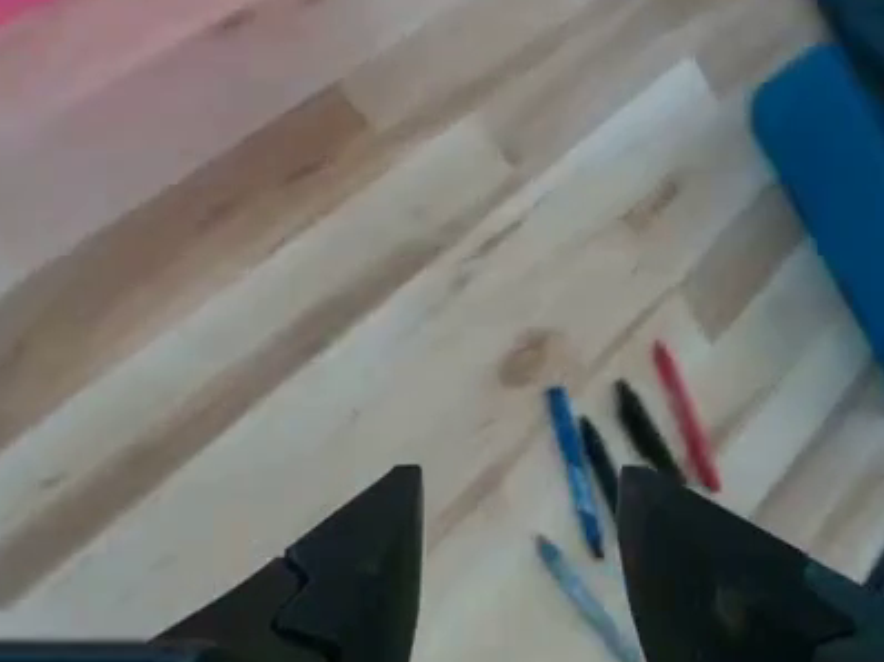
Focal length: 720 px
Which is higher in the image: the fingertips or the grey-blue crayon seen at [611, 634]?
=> the fingertips
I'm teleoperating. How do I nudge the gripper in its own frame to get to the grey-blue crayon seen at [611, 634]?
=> right: 6.1 cm; down: 18.6 cm; forward: 19.6 cm
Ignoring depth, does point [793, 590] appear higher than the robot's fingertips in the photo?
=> no
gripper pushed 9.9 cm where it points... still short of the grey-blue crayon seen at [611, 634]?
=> yes
